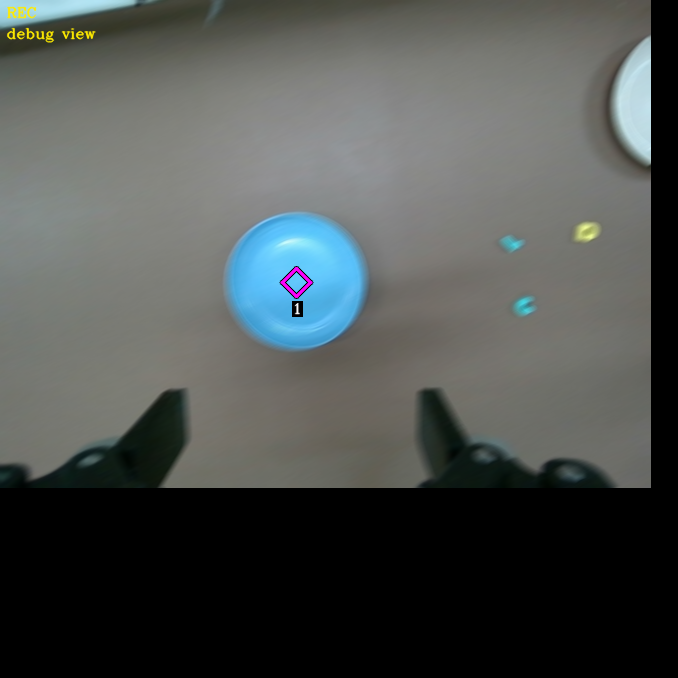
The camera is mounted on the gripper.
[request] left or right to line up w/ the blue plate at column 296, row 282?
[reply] left
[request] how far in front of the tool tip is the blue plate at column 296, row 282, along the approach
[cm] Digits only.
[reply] 41.7
